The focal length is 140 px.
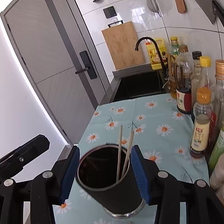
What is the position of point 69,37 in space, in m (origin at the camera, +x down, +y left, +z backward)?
(-0.681, 0.379, -1.053)

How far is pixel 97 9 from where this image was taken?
0.849 meters

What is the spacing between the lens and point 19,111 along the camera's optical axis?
127.8 cm

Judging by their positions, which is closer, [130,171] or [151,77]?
[130,171]

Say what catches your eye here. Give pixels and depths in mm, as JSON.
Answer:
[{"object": "tiled wall", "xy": [194, 37], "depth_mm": 377}]

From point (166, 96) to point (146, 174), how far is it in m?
0.618

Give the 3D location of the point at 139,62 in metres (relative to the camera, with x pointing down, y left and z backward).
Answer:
(-0.407, -0.224, -1.044)

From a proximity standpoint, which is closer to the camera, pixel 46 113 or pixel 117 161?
pixel 117 161

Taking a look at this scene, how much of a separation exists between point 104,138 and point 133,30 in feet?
2.776

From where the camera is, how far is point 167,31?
816 millimetres

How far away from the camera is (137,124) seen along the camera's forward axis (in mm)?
541

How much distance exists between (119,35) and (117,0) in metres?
0.297

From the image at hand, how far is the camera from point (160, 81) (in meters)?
0.991

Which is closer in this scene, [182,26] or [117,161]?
[117,161]

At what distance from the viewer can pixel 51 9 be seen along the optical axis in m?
0.892

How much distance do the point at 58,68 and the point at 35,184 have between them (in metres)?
1.387

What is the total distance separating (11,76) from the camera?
118.9 centimetres

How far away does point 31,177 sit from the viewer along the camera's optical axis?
1248mm
